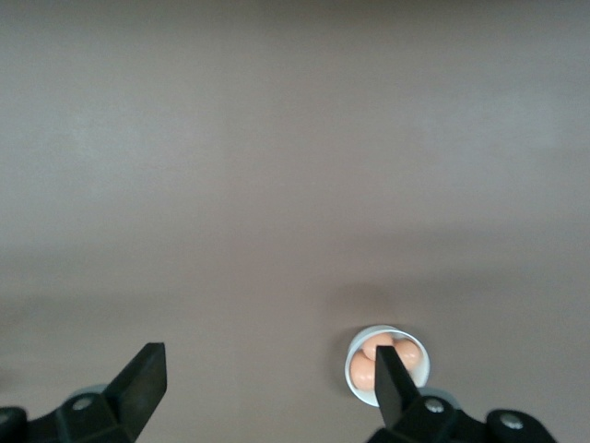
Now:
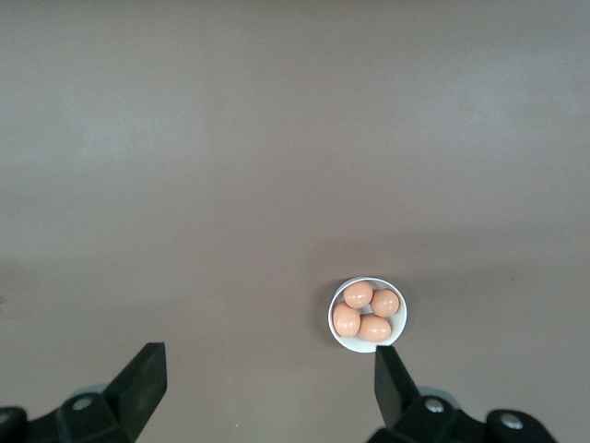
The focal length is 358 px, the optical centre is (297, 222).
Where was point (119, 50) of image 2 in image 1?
[136, 82]
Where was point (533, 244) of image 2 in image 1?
[561, 295]
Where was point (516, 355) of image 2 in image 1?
[541, 412]
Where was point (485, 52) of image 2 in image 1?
[517, 96]
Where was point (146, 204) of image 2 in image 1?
[157, 243]
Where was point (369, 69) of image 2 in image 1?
[397, 111]
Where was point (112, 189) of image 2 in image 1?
[122, 227]
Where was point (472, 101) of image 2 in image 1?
[502, 146]
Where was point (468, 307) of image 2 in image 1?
[492, 360]
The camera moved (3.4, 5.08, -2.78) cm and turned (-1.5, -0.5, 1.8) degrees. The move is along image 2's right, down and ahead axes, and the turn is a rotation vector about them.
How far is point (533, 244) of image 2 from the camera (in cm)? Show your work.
In image 1: (561, 295)
Lens distortion: small
Corrected for the turn = (561, 295) rotated by (1.5, 0.5, -1.8) degrees = (567, 277)
Disparity in x = 567 − 533 = 34 px
Pixels from centre = 567 − 297 = 270 px
Depth = (focal length × move right − pixels from centre × move ahead) / disparity = (358 × 3.4 − 270 × (-2.78)) / 34 = (1217.2 − (-750.6)) / 34 = 1967.8 / 34 = 57.9 cm
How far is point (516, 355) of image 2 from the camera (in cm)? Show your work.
In image 1: (541, 412)
Lens distortion: small
Corrected for the turn = (541, 412) rotated by (1.5, 0.5, -1.8) degrees = (548, 394)
Disparity in y = 394 − 355 = 39 px
Pixels from centre = 394 − 222 = 172 px
Depth = (focal length × move down − pixels from centre × move ahead) / disparity = (358 × 5.08 − 172 × (-2.78)) / 39 = (1818.64 − (-478.16)) / 39 = 2296.8 / 39 = 58.9 cm
